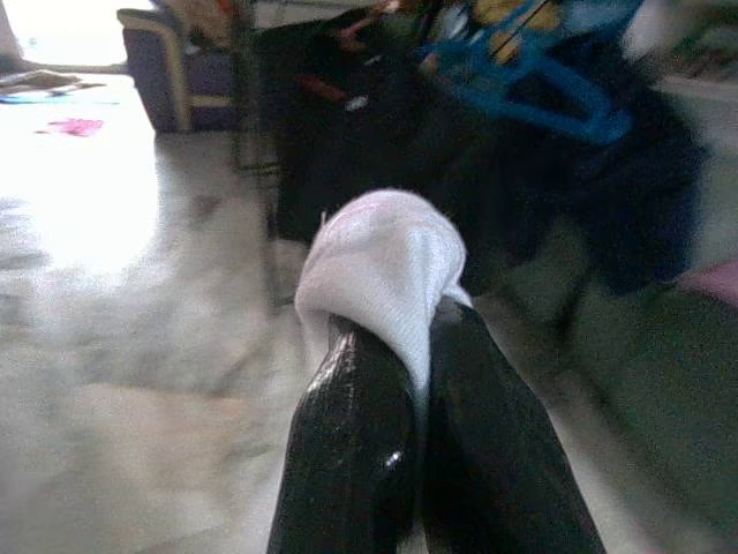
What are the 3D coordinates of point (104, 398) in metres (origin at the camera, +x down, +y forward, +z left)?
(0.244, 0.922, 0.532)

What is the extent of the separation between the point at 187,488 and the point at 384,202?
0.90 meters

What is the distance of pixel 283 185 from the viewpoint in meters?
0.73

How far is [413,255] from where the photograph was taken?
7.5cm

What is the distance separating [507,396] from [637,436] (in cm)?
107.4

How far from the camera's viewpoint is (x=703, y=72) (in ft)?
3.14

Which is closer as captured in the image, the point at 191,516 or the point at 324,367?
the point at 324,367

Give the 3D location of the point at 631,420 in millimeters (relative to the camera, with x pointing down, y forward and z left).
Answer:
(298, 952, -539)

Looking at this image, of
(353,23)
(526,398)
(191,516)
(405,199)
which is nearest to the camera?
(526,398)

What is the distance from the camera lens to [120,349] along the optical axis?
102.4 centimetres

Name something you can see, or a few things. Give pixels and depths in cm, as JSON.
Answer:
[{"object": "white cloth", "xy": [386, 271], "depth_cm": 7.4}]

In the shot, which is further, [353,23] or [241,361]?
[241,361]

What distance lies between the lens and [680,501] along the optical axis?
0.87 m

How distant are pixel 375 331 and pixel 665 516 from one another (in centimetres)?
110.0

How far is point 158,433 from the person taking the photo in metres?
0.88

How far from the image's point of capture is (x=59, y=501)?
79.4 centimetres

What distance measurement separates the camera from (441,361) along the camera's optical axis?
2.61 inches

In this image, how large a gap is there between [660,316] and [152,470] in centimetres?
97.5
